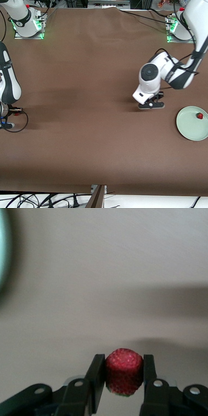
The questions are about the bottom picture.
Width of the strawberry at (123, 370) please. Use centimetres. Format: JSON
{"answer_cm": 2.5}
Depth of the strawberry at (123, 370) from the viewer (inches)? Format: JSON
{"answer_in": 5.3}
